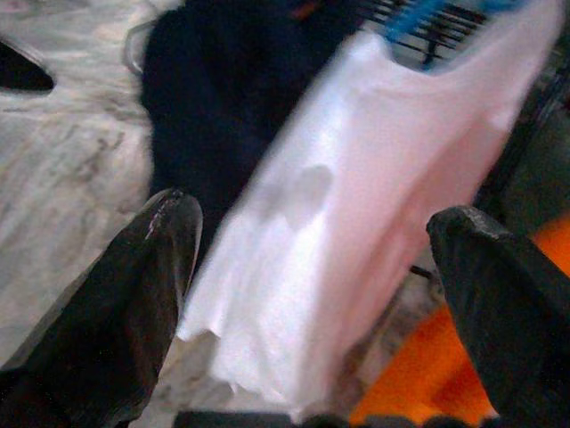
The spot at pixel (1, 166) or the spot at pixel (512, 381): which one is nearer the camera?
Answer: The spot at pixel (512, 381).
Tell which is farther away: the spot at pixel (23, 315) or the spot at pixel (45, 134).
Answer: The spot at pixel (45, 134).
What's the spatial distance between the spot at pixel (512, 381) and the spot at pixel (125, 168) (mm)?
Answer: 1147 millimeters.
